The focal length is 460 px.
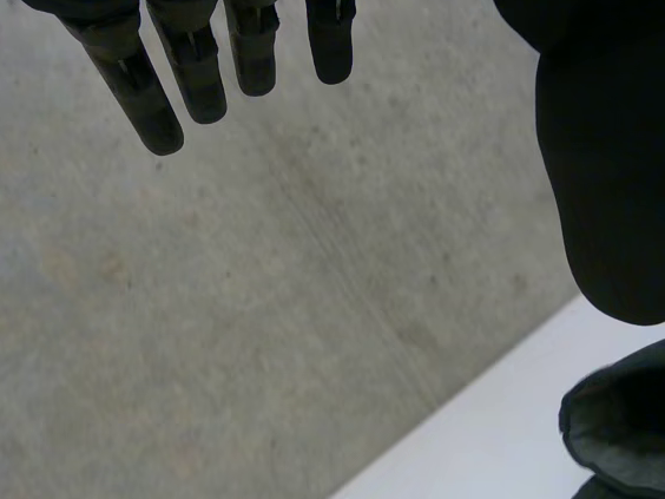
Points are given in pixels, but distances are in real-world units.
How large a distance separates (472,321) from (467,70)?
390 mm

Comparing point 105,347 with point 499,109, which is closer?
point 105,347

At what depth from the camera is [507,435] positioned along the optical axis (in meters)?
0.466

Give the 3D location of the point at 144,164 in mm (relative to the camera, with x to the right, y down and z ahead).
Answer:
(-248, -112, 618)

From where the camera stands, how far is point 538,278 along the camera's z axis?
69.5 cm

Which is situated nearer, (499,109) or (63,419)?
(63,419)

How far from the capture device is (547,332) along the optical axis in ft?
2.131

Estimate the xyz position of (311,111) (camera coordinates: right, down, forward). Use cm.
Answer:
(-2.9, -19.8, 66.9)

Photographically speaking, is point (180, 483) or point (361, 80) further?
point (361, 80)

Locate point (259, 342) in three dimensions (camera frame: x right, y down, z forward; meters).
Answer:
(-0.095, 0.123, 0.612)

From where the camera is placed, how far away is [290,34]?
26.74 inches

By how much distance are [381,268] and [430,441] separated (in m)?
0.236

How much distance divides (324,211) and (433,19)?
0.358 meters

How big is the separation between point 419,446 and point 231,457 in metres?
0.238

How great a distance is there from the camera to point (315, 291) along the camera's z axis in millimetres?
634

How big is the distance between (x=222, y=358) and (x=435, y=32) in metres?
0.581

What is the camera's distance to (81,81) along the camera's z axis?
0.619m

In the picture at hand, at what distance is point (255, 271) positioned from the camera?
0.624 metres

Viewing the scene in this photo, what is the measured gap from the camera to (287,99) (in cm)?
66.5

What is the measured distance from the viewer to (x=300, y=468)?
599 millimetres

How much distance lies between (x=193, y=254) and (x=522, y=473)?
45.3 cm
